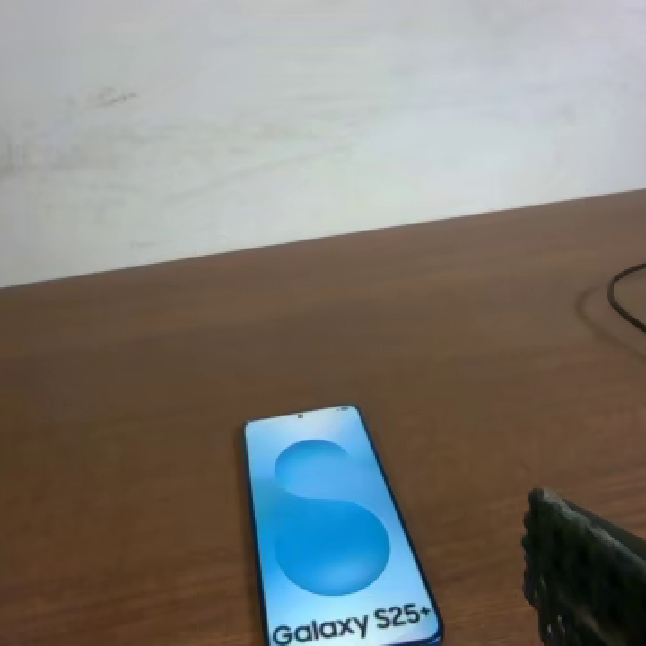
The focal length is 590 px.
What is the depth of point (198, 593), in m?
0.28
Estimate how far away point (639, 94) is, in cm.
59.8
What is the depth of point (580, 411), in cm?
35.9
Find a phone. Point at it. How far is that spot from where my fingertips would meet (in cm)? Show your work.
Where the fingertips would meet: pixel (250, 530), depth: about 9.5 cm
Phone: pixel (345, 591), depth: about 26.7 cm
Forward = object depth - fingertip depth = 26.7 - 9.5 = 17.2 cm
Right of the fingertips: about 4.2 cm
Down from the fingertips: about 8.9 cm
Distance = sqrt(forward^2 + right^2 + down^2) = sqrt(17.2^2 + 4.2^2 + 8.9^2) = 19.8 cm
